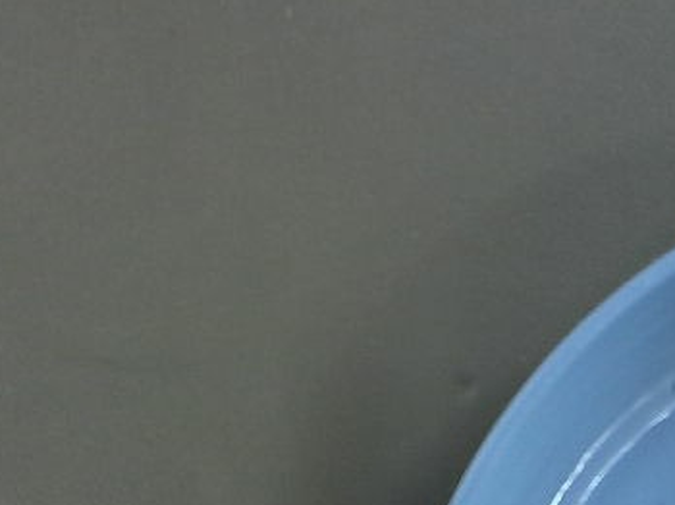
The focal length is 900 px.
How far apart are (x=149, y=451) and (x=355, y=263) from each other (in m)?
0.050

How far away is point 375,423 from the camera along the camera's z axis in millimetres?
160

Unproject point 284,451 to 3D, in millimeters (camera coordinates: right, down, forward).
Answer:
(-10, 36, 158)

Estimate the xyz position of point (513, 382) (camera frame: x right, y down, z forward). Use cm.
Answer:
(3.3, 2.4, 16.4)

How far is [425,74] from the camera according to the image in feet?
0.553

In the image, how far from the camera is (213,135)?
0.535 ft

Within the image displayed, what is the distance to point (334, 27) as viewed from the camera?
168 mm

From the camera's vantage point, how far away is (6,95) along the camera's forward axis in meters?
0.160

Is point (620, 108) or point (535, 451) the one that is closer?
point (535, 451)

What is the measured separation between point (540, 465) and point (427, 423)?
23 millimetres

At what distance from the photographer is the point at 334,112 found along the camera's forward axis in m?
0.166

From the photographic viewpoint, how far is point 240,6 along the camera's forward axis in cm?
16.6

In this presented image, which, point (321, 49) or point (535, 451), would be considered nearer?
point (535, 451)

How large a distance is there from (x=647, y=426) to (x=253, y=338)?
2.83 inches

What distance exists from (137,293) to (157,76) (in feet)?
0.127

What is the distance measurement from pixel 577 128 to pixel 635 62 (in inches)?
0.68

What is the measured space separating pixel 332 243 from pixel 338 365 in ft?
0.072

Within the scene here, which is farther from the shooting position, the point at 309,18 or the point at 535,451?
the point at 309,18

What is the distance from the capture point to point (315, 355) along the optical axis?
0.527 ft

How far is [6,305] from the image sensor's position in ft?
0.511

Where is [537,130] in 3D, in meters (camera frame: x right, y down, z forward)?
(0.037, -0.023, 0.170)
